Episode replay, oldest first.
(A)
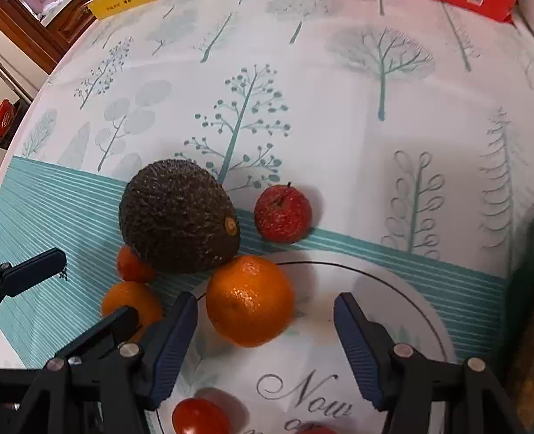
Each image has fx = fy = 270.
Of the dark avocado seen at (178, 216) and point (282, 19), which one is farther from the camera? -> Point (282, 19)
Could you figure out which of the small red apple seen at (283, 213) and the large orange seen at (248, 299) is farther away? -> The small red apple
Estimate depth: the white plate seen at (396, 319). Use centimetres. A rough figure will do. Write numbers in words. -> Thirteen centimetres
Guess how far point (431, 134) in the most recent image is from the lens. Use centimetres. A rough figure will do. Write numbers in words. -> Sixteen centimetres
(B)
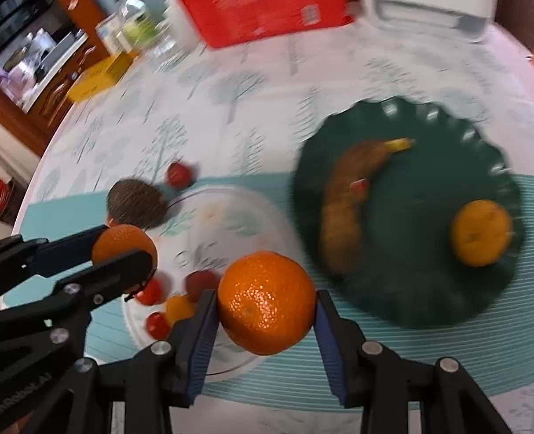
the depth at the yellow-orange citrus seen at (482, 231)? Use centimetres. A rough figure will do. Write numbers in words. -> Sixteen centimetres
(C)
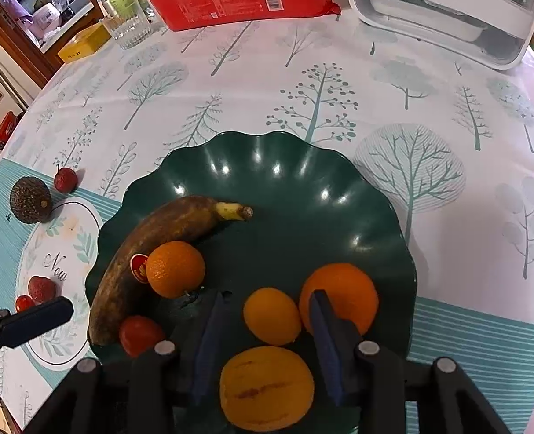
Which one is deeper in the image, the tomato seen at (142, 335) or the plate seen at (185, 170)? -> The plate
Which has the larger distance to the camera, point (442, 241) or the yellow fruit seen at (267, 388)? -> Point (442, 241)
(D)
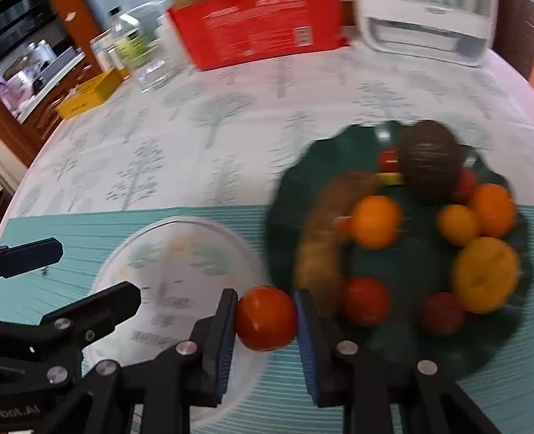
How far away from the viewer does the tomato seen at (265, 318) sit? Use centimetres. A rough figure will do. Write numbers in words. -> Eleven centimetres
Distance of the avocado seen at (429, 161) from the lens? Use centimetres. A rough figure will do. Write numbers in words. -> Seventeen centimetres
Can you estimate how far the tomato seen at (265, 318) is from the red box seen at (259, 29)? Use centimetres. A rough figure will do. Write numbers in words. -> Forty-five centimetres
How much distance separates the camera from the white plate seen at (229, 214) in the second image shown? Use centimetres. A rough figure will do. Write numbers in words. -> Twenty-eight centimetres
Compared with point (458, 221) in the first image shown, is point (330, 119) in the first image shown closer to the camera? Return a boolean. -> False
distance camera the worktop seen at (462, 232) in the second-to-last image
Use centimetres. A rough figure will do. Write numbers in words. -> Seventeen centimetres
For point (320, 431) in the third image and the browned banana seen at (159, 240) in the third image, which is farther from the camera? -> The browned banana seen at (159, 240) in the third image
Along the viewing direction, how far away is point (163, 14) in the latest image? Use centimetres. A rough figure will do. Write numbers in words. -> Forty-two centimetres
